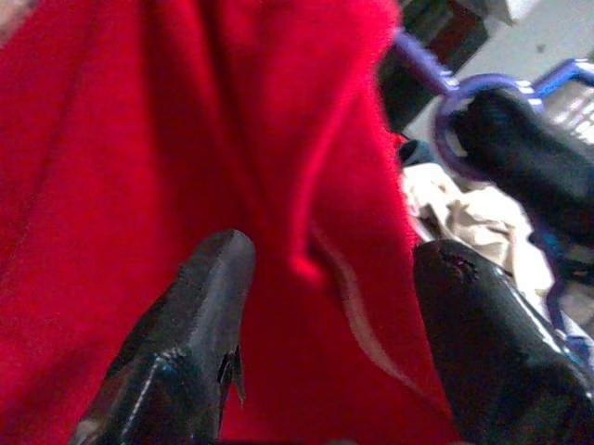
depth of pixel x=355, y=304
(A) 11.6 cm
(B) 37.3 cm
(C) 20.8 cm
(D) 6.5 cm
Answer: A
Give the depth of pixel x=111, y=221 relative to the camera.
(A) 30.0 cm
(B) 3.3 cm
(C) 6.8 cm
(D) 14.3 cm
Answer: D
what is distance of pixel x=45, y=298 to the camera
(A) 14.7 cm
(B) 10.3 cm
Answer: A
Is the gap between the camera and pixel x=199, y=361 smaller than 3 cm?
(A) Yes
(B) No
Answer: B
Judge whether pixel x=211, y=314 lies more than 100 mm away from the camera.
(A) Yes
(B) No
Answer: B
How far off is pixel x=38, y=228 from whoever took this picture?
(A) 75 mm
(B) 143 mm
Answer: B
